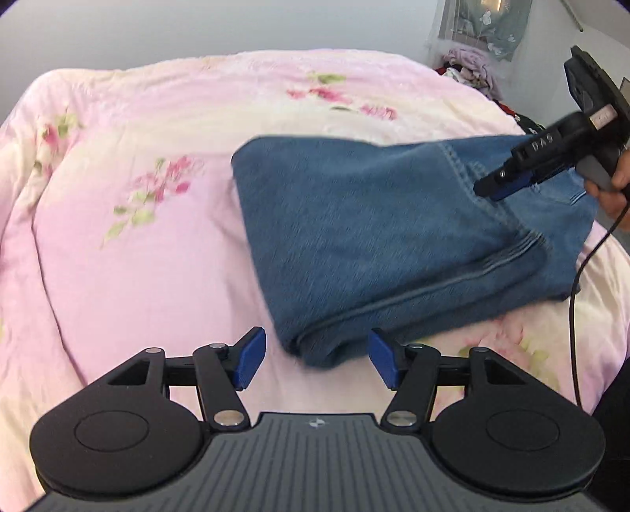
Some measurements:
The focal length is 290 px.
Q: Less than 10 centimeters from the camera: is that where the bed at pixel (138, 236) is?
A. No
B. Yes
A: A
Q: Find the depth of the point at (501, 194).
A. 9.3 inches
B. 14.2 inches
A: A
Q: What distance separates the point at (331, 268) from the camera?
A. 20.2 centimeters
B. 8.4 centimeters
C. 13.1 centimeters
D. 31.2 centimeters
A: A
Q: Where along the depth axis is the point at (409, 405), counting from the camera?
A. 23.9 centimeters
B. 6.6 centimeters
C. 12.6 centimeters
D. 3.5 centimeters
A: B
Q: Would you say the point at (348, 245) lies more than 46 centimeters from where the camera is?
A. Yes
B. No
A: B
